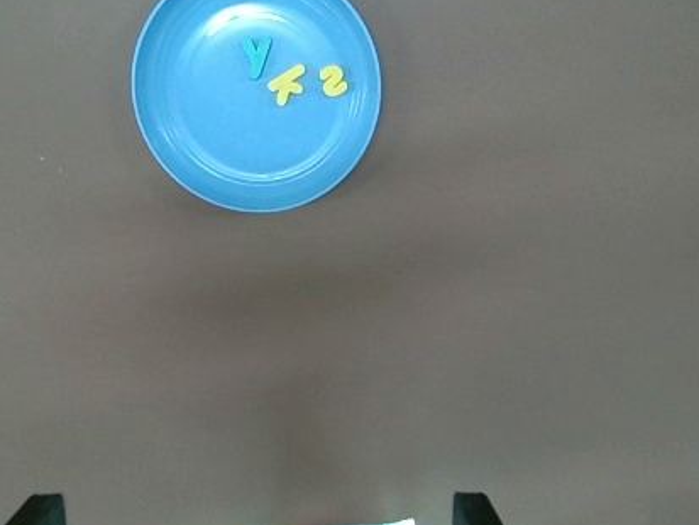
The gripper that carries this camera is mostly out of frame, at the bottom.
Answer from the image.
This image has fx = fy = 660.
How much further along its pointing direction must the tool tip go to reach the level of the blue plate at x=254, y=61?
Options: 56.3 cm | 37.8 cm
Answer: 37.8 cm
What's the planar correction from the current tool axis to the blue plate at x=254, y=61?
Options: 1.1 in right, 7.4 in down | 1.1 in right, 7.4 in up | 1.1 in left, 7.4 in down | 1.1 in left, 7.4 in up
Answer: 1.1 in left, 7.4 in up
